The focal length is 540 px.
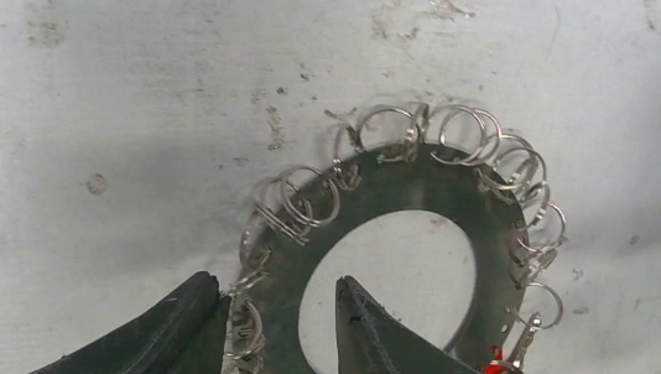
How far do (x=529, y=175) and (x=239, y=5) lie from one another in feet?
0.472

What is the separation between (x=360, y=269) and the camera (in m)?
0.218

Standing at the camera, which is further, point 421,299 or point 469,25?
point 421,299

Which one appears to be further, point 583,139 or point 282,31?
point 583,139

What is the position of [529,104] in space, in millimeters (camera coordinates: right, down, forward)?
(81, -33, 228)

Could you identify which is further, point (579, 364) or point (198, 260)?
point (579, 364)

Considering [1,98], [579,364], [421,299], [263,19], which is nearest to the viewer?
[1,98]

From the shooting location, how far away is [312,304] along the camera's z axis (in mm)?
214

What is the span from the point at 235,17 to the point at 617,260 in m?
0.228

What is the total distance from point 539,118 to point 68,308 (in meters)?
0.198

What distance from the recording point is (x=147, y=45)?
0.162 m

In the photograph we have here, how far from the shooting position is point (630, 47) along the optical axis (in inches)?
9.50

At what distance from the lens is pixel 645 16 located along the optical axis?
0.786 ft

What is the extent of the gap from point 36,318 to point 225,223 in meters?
0.071

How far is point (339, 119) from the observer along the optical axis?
195mm

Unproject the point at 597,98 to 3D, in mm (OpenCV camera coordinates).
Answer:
(115, -38, 242)

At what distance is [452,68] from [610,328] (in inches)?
7.33

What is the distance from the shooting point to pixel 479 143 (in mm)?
224

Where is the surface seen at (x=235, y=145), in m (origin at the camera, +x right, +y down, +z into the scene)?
(-0.032, -0.014, 0.182)

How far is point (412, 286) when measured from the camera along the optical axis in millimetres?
232

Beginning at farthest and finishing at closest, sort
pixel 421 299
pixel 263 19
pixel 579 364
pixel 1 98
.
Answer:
1. pixel 579 364
2. pixel 421 299
3. pixel 263 19
4. pixel 1 98

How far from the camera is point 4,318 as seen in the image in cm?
16.6

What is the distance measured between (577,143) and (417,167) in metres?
0.083
